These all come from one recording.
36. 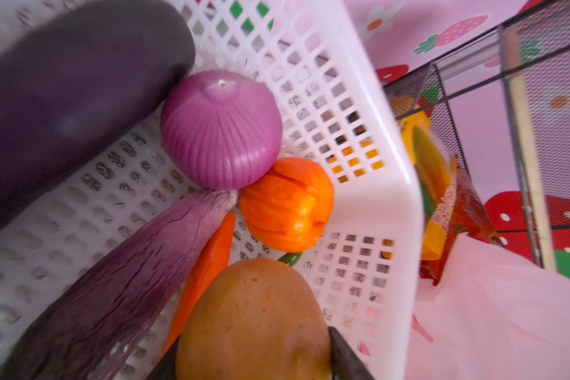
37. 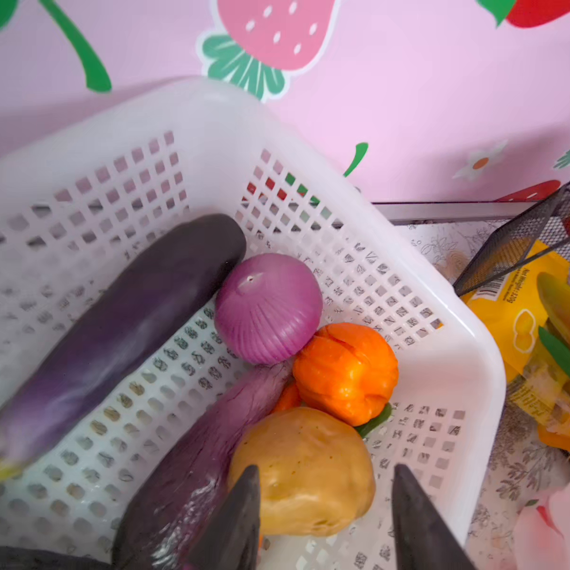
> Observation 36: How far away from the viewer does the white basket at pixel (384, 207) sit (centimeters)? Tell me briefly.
I'd say 17.1 cm.
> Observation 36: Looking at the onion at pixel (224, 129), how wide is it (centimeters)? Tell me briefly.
6.7 cm
